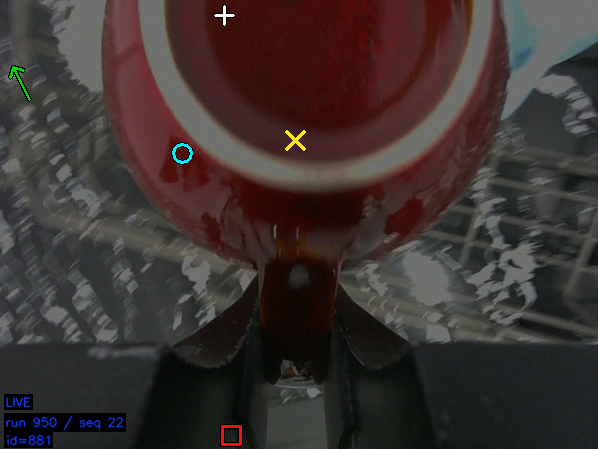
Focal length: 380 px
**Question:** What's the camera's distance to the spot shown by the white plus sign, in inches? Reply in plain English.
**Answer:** The image puts the spot shown by the white plus sign at a depth of 3.1 inches.

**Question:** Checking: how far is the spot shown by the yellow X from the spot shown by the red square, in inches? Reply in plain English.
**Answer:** The distance of the spot shown by the yellow X from the spot shown by the red square is about 2.5 inches.

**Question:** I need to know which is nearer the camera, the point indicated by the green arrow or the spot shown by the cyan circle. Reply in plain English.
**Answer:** Out of the point indicated by the green arrow and the spot shown by the cyan circle, closest to the camera is the spot shown by the cyan circle.

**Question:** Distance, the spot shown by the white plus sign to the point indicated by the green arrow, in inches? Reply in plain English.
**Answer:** As the crow flies, the spot shown by the white plus sign to the point indicated by the green arrow is 19.8 inches.

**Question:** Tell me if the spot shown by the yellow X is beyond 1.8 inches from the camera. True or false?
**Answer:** true

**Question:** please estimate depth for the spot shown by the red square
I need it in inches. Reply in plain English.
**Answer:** The distance from the camera to the spot shown by the red square comes out to 3.1 inches.

